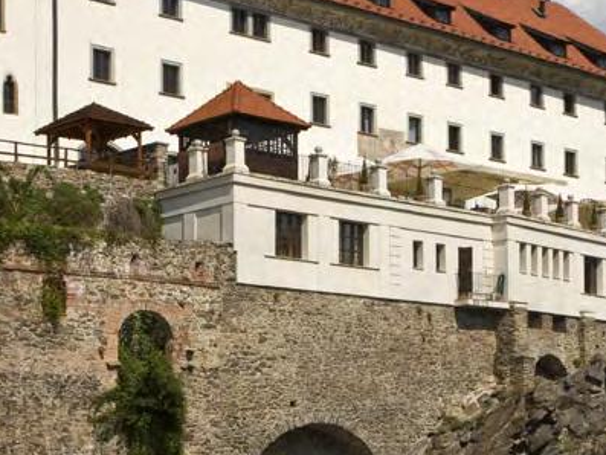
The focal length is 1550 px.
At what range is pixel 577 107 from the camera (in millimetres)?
61658

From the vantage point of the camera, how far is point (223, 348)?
38.7 metres

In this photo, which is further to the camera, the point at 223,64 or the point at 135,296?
the point at 223,64

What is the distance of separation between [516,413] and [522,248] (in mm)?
5889

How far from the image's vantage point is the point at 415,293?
4381cm

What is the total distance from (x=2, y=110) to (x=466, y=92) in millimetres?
19647

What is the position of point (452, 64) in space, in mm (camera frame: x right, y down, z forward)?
(5566, -6058, 57248)

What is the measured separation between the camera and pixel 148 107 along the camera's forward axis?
1883 inches

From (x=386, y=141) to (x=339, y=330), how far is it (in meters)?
14.1

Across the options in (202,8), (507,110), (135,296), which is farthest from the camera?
(507,110)

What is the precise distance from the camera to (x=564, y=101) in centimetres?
6123

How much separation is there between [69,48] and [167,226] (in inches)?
315

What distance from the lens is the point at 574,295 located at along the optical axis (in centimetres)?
4920

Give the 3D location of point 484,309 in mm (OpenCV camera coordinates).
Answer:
(5397, 2432, 45758)

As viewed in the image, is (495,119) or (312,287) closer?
(312,287)

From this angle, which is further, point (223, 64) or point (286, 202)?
point (223, 64)

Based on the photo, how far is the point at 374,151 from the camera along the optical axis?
53.8 metres

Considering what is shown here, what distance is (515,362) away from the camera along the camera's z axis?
45.6m

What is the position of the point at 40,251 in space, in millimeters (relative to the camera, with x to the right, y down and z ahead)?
(-5978, 534, 35883)

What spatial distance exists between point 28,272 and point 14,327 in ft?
4.32

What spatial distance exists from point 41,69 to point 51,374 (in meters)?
12.8

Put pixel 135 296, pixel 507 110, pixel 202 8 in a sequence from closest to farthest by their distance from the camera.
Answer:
pixel 135 296
pixel 202 8
pixel 507 110

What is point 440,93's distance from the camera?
56.4 m
